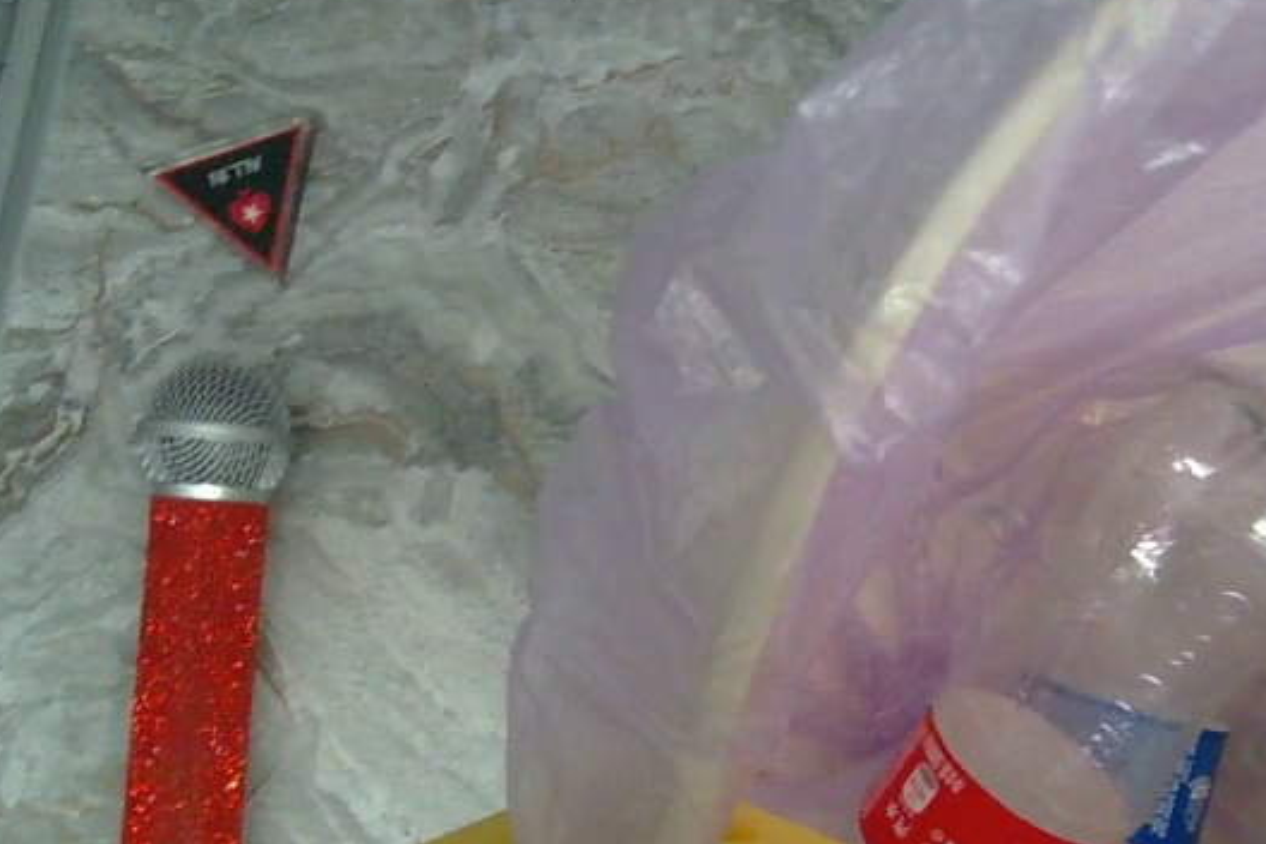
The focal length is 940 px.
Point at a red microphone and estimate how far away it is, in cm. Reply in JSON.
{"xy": [216, 423], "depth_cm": 30.5}
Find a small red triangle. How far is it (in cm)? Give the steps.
Position in the image: (243, 188)
Endpoints: (216, 226), (304, 121)
Size in pixels = sqrt((304 - 216)^2 + (226 - 121)^2) = 137 px
Real size: about 5.2 cm
Distance = focal length * real size / size in pixels = 940 * 5.2 / 137 = 35.7 cm
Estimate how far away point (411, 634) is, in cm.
34.8
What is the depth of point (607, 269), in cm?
36.6
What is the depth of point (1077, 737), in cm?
17.5
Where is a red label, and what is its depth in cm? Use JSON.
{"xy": [929, 818], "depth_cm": 17.9}
